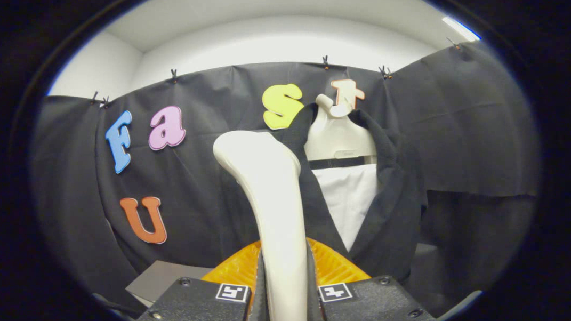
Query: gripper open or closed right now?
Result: It's closed around the cream object between its fingers.
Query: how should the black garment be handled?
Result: Gently, without snagging the fabric.
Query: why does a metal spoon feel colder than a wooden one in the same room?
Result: Metal conducts heat away from your hand faster than wood does.
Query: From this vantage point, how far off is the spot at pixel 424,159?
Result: About 60.9cm.
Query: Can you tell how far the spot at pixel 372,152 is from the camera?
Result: About 29.2cm.
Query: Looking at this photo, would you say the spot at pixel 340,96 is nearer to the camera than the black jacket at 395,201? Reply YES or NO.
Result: NO.
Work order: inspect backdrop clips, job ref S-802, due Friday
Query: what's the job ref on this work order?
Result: S-802
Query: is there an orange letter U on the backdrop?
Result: Yes, an orange U is on the dark backdrop.
